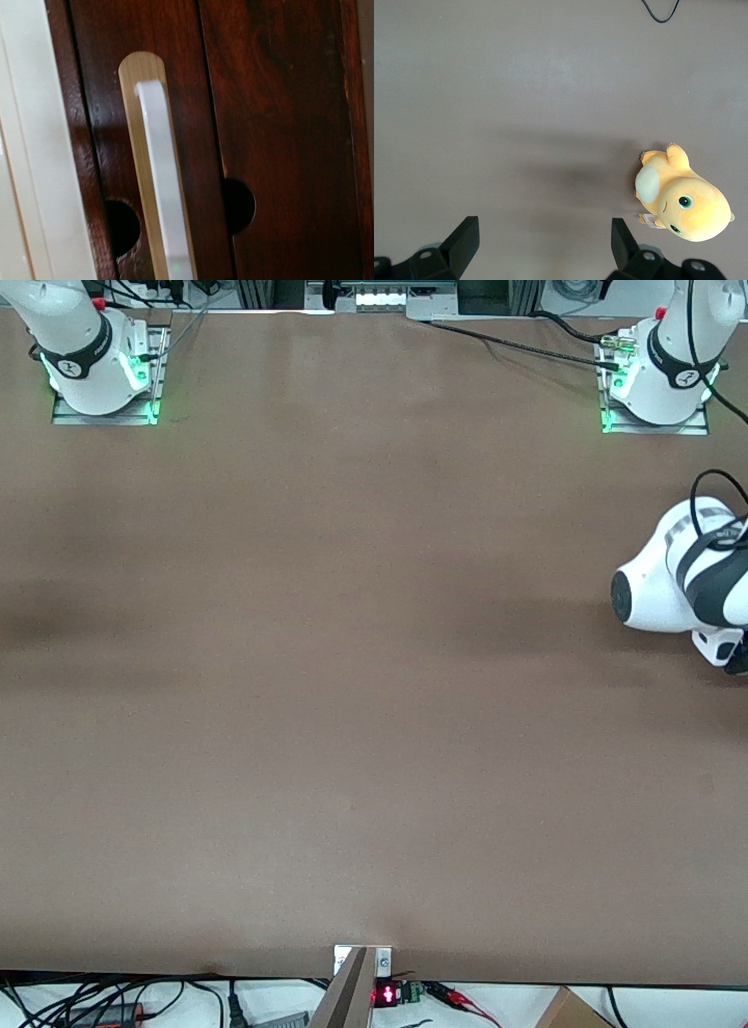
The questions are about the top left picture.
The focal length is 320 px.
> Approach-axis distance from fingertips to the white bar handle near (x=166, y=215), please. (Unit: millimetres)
The white bar handle near (x=166, y=215): 24 millimetres.
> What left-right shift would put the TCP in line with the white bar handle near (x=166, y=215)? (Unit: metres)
0.015 metres to the right, roughly.
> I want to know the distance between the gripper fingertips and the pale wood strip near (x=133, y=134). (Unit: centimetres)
I'd put it at 8.4 centimetres.
